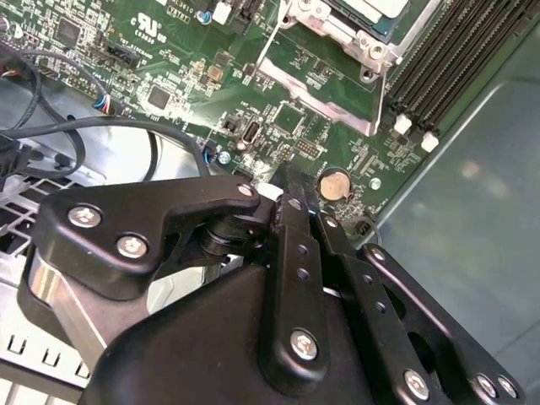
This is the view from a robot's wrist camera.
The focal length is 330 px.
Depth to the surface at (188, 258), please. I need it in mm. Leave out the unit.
103

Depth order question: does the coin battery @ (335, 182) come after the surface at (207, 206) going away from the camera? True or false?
true

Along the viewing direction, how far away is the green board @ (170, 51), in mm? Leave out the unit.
191

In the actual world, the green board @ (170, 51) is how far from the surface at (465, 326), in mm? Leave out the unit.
202

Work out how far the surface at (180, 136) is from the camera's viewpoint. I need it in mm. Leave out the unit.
200

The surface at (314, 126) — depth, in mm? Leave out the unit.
209

